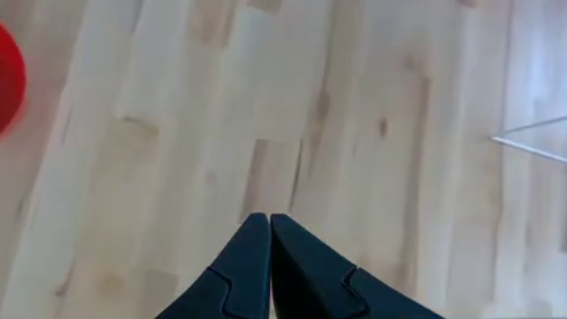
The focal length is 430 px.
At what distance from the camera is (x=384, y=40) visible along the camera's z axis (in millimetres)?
466

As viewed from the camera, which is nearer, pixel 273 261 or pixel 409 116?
pixel 273 261

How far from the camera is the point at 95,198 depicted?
35.1cm

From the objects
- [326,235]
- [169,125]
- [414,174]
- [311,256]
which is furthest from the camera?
[414,174]

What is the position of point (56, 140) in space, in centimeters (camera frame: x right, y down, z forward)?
(-19.4, -1.6, 34.8)

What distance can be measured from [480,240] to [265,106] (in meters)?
0.264

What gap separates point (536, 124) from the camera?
20.03 inches

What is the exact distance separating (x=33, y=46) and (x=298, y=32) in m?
0.248

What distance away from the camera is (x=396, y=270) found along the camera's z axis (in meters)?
0.430

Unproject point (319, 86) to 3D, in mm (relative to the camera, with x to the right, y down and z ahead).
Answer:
(35, -73, 434)

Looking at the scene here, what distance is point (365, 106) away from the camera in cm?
44.7

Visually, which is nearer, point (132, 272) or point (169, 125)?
point (132, 272)

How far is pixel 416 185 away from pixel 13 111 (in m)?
0.382

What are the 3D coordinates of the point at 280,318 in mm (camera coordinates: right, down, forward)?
(-1, 35, 94)

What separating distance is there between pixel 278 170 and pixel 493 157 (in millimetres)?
243

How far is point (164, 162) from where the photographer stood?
14.73 inches

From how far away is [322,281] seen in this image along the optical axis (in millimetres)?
71

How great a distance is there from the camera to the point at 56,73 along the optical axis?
356 mm

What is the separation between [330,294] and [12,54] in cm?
35.3

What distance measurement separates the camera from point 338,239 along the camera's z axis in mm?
416

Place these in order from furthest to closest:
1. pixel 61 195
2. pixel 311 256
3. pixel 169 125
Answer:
1. pixel 169 125
2. pixel 61 195
3. pixel 311 256

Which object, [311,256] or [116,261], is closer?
[311,256]

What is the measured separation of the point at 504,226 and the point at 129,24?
431 millimetres
